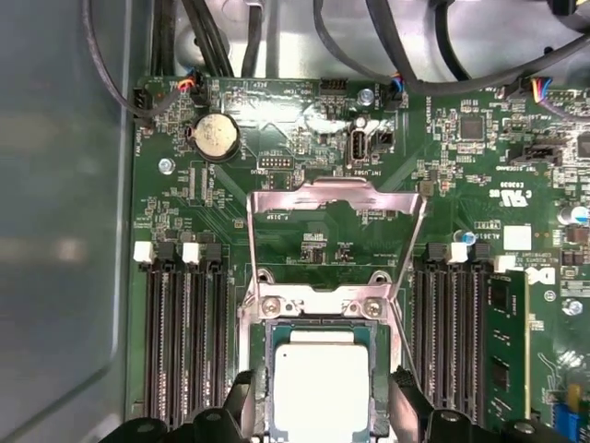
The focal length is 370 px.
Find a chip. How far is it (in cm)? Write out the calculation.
Position in the image: (470, 125)
Opposite edges: (460, 128), (483, 128)
Size in the image = 483 - 460 = 23 px
Real size ≈ 1.1 cm
Distance = focal length * real size / size in the image = 370 * 1.1 / 23 = 17.7 cm
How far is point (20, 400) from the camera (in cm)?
10.6
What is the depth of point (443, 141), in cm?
17.6
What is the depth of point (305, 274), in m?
0.172
